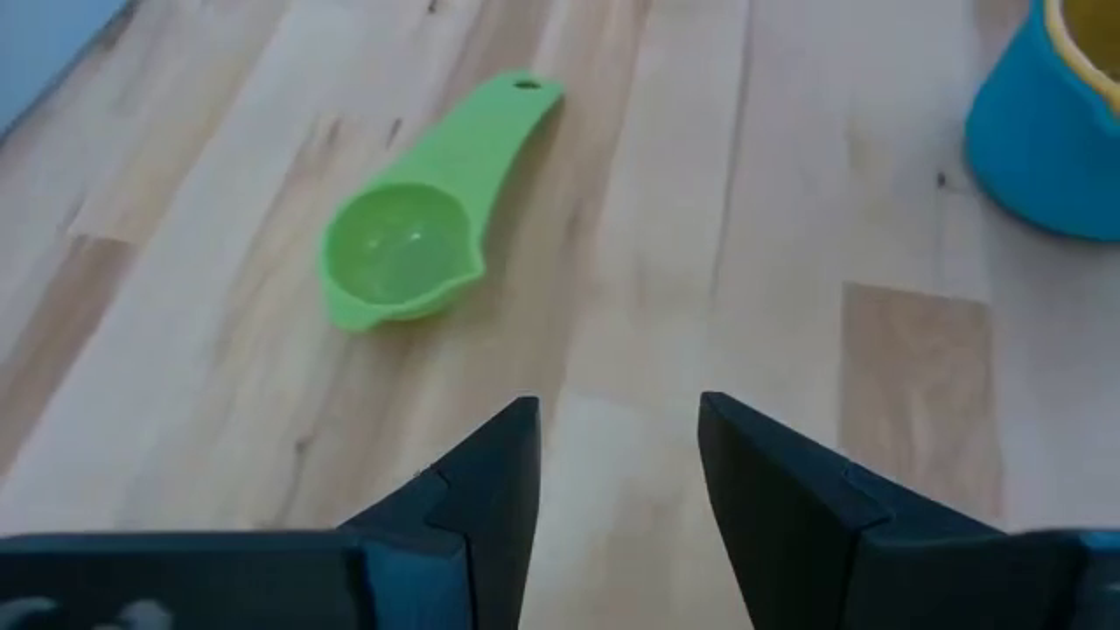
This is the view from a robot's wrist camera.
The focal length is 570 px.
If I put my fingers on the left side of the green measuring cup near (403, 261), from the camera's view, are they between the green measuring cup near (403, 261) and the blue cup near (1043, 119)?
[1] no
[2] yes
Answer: [1] no
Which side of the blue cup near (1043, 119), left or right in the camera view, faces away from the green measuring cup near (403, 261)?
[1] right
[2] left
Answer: [1] right
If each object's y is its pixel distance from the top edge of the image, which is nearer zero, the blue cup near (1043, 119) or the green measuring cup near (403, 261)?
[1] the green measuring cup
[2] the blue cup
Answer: [2] the blue cup
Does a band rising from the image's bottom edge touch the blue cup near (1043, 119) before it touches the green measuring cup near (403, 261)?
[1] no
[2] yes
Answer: [1] no
